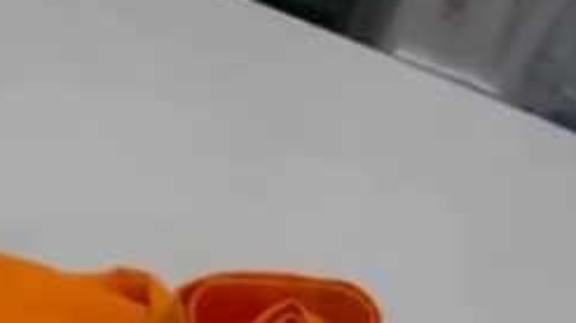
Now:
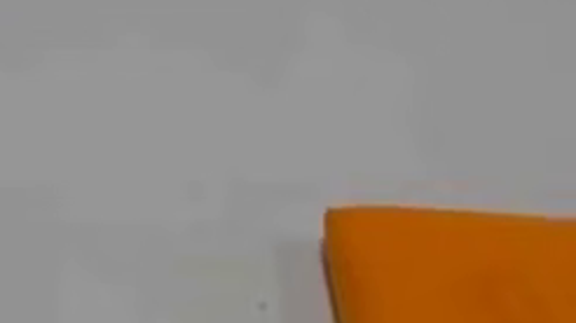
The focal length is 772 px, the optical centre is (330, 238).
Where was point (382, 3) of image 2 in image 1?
[193, 139]
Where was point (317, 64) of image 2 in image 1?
[92, 168]
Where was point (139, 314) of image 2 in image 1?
out of view
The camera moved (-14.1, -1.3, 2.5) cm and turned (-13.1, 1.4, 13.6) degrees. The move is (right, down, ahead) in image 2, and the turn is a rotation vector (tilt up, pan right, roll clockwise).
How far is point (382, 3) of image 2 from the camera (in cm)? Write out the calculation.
Match in image 1: (193, 139)
Lens distortion: small
With the camera's turn undone = (193, 139) rotated by (13.1, -1.4, -13.6) degrees = (123, -8)
Disparity in x = 123 − 382 = -259 px
Pixels from centre = 123 − 330 = -207 px
Depth = (focal length × move right − pixels from centre × move ahead) / disparity = (772 × (-14.1) − (-207) × 2.5) / (-259) = (-10885.2 − (-517.5)) / (-259) = -10367.7 / (-259) = 40.0 cm
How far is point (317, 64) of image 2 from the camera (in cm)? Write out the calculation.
Match in image 1: (92, 168)
Lens distortion: small
With the camera's turn undone = (92, 168) rotated by (13.1, -1.4, -13.6) degrees = (30, 48)
Disparity in x = 30 − 317 = -287 px
Pixels from centre = 30 − 330 = -300 px
Depth = (focal length × move right − pixels from centre × move ahead) / disparity = (772 × (-14.1) − (-300) × 2.5) / (-287) = (-10885.2 − (-750)) / (-287) = -10135.2 / (-287) = 35.3 cm
